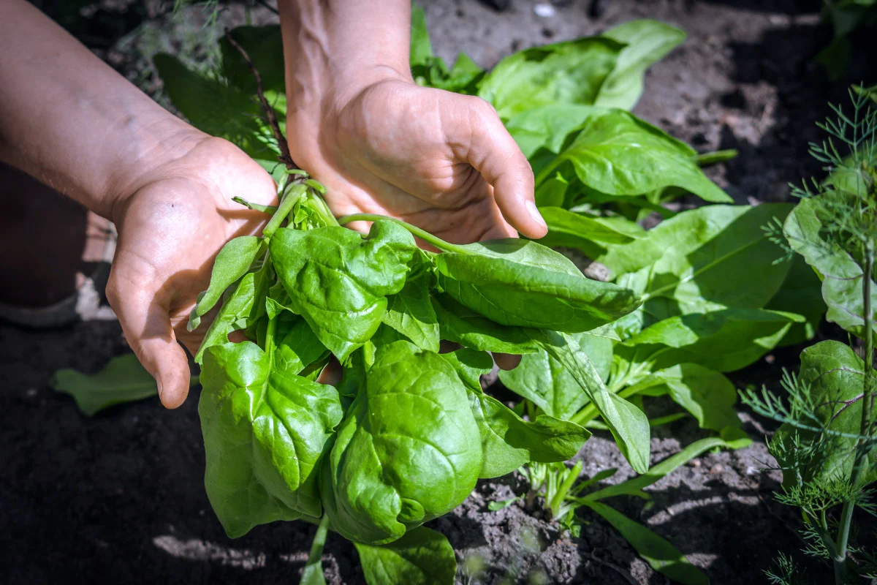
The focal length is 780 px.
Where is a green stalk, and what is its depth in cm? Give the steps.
Pixel: (408, 227)
Edges: (338, 219), (469, 251)
Span in pixels = sqrt((469 - 338)^2 + (251 - 219)^2) = 135 px
Real span: about 6.0 cm
Depth = focal length * real span / span in pixels = 780 * 6.0 / 135 = 34.7 cm
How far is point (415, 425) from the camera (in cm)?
28.9
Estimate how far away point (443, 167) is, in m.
0.392
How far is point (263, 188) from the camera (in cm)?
41.7
